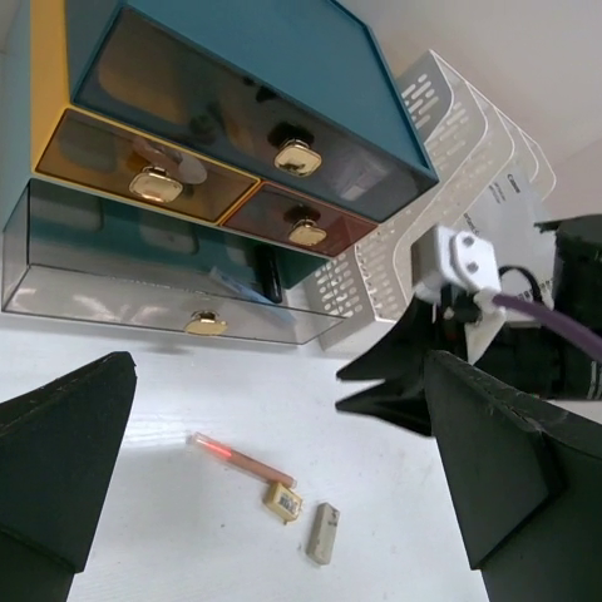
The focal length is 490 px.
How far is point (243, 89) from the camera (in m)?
0.333
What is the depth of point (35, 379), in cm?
37.2
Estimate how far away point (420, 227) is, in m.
0.726
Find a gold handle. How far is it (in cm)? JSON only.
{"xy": [297, 159], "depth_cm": 38.9}
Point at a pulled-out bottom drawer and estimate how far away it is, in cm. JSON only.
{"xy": [88, 257], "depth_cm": 45.0}
